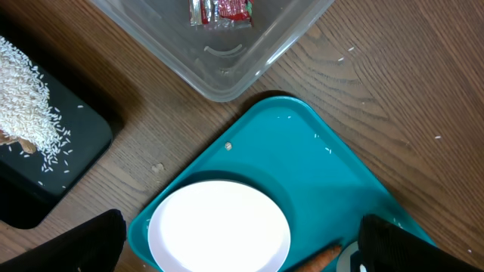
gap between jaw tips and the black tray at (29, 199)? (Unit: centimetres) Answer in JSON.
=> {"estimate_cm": 35.6}
